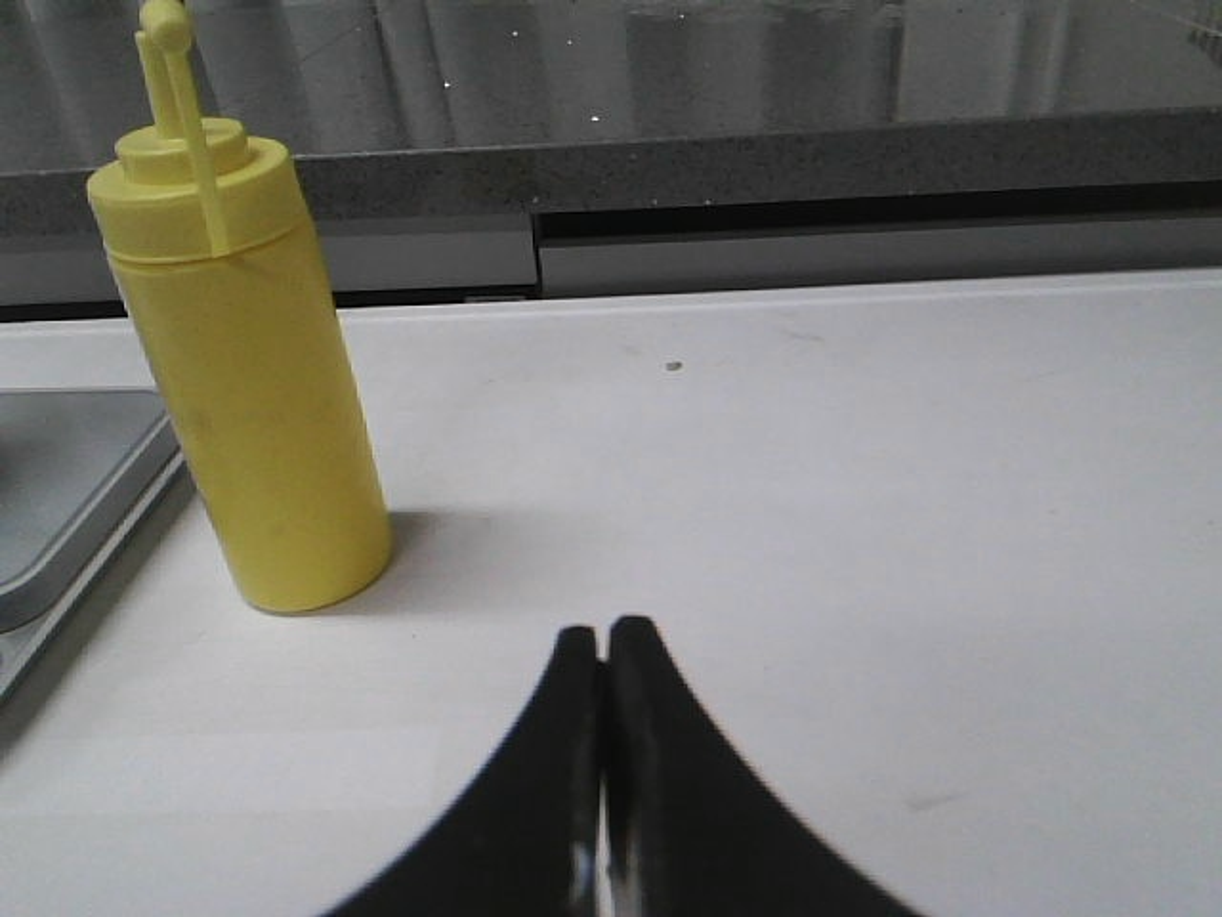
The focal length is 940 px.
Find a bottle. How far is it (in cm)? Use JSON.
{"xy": [205, 224], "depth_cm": 27.3}
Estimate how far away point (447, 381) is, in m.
0.51
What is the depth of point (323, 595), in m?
0.35
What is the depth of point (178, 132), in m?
0.28
